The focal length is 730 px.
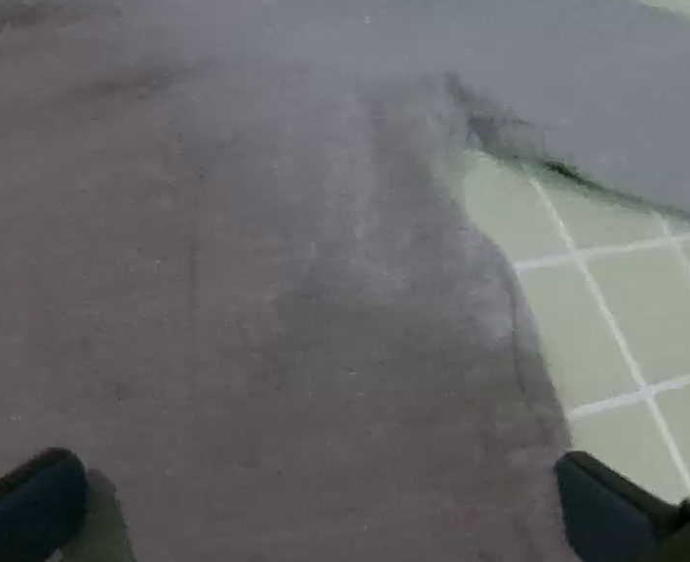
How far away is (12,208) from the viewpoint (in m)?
0.190

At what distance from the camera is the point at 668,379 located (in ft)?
0.605

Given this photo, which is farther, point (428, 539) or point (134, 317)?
point (134, 317)

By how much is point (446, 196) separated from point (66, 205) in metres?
0.110

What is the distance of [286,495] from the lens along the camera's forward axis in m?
0.150

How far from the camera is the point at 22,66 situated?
0.745 feet

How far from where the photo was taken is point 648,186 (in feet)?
0.755

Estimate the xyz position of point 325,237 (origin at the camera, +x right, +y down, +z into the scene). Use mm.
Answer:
(-5, -12, 195)

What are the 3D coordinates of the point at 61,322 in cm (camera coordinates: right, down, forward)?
(-7.0, 1.0, 17.0)

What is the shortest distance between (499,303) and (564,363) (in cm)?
2.3

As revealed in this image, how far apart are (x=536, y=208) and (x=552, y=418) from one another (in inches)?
2.93

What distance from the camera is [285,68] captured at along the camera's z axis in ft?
0.780

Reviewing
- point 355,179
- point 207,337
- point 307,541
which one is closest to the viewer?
point 307,541

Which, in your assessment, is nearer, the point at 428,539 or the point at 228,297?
the point at 428,539

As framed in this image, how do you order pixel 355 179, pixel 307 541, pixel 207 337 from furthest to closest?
pixel 355 179, pixel 207 337, pixel 307 541

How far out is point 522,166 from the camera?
0.228 metres

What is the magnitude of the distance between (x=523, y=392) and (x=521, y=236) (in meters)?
0.056

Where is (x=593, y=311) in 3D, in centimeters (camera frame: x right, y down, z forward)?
(7.0, 0.9, 19.6)

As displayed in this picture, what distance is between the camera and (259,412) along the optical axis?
162mm

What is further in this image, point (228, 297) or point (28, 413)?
point (228, 297)

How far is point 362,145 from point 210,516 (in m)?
0.120

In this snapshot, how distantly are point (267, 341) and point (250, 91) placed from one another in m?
0.093

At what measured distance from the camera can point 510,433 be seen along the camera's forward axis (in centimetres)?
16.4
